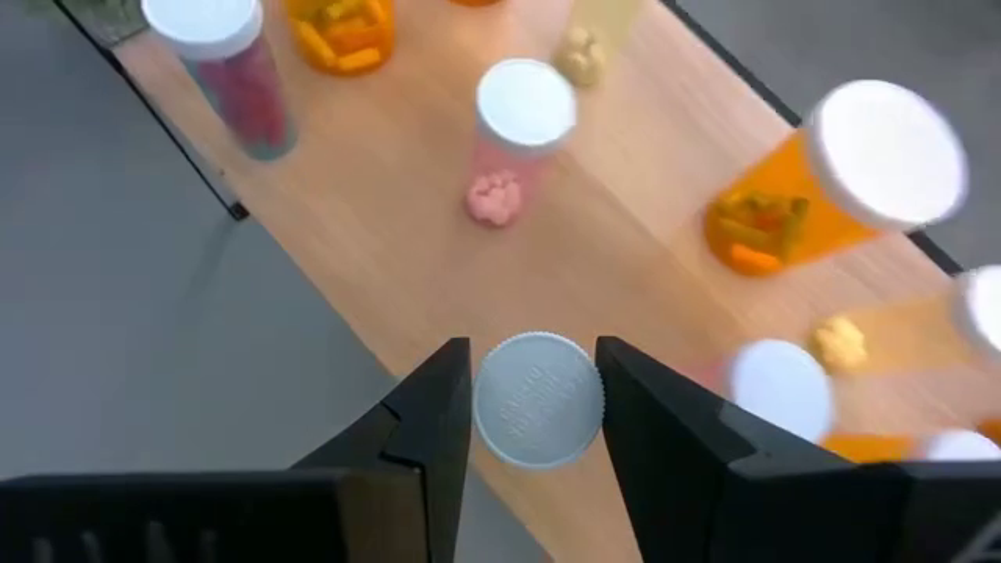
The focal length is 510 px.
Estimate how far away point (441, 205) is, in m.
0.186
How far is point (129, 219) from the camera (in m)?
0.310
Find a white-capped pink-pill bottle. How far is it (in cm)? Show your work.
Pixel: (526, 102)
Endpoints: (476, 139), (557, 147)
Size in the image = sqrt((557 - 476)^2 + (147 - 139)^2) = 81 px
Actual size: about 2.2 cm
Depth = focal length * actual size / size in the image = 510 * 2.2 / 81 = 13.9 cm
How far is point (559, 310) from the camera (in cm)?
18.2
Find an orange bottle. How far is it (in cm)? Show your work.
Pixel: (341, 28)
Endpoints: (294, 37), (393, 37)
Size in the image = 393 - 294 = 99 px
Actual size: about 3.6 cm
Depth = focal length * actual size / size in the image = 510 * 3.6 / 99 = 18.5 cm
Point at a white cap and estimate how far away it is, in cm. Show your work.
Pixel: (884, 147)
Endpoints: (835, 89), (934, 221)
Size in the image = sqrt((934 - 835)^2 + (221 - 89)^2) = 165 px
Actual size: about 4.5 cm
Depth = focal length * actual size / size in the image = 510 * 4.5 / 165 = 13.9 cm
